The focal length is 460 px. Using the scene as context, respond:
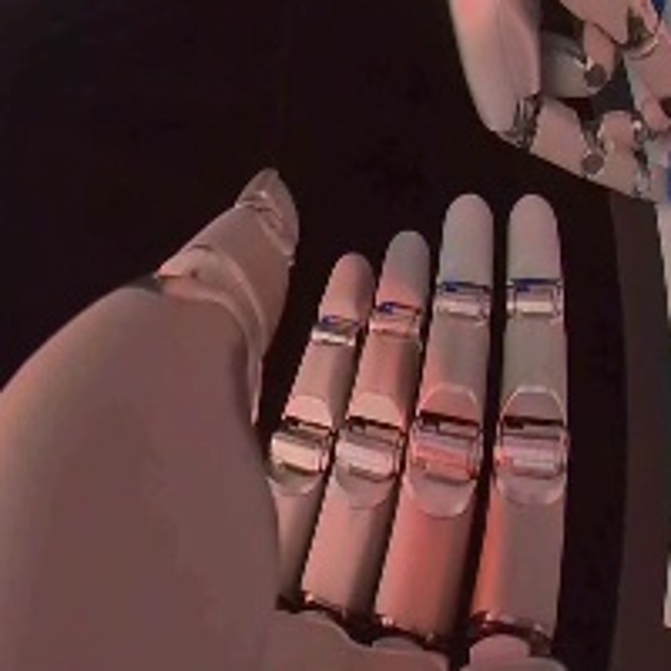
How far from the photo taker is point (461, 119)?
0.581 metres

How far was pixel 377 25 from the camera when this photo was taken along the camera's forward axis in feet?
2.046

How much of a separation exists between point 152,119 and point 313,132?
25.7 cm

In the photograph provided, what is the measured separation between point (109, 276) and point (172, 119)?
0.715 feet

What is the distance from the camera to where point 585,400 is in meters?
0.517

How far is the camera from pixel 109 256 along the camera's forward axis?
0.600m

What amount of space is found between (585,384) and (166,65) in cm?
70.0

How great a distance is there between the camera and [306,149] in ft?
1.954

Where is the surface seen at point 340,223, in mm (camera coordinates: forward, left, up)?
(571, -8, 112)

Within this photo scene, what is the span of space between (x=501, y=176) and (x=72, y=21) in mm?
802

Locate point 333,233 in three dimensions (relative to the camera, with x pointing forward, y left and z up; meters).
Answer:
(0.568, 0.000, 0.102)

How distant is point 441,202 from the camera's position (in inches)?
22.48

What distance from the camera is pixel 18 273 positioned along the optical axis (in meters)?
0.616

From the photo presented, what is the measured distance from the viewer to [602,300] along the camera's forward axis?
55.4 centimetres

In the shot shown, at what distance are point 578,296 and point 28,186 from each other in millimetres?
842

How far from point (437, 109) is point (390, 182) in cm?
11.1

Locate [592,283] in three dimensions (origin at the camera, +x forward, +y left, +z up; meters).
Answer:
(0.553, -0.331, 0.051)

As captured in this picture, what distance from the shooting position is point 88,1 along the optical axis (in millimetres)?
718
